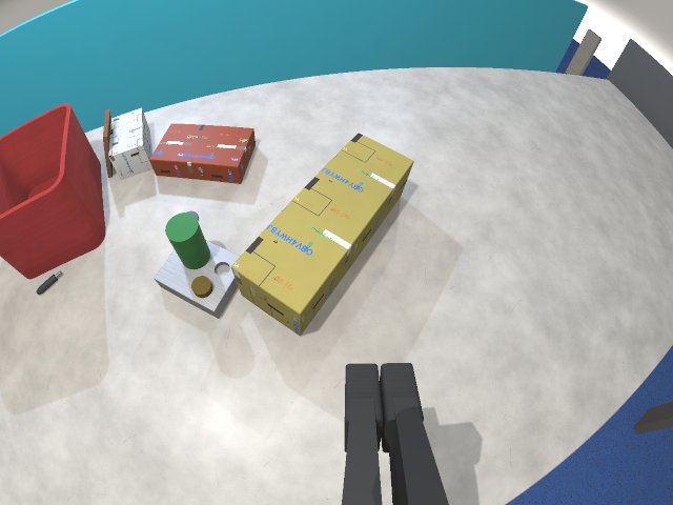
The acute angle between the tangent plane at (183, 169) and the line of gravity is 0°.
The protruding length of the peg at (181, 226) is 2 in.
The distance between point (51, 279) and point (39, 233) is 3 in.
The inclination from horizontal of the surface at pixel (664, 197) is 0°.
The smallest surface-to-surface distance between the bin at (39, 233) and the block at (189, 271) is 5 in.
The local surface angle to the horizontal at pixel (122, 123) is 0°.
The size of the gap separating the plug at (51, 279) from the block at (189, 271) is 6 in.
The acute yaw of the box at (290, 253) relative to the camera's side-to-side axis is 57°.
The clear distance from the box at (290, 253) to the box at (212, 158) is 4 in.
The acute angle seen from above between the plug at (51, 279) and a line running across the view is 46°.
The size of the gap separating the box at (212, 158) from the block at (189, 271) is 4 in.
